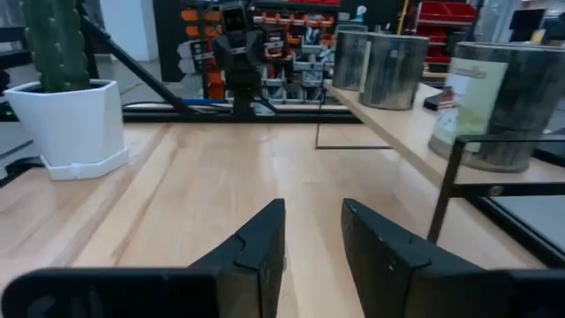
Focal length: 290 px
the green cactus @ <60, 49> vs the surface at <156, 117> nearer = green cactus @ <60, 49>
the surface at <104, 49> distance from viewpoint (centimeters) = 64.1
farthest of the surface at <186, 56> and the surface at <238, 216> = surface at <186, 56>
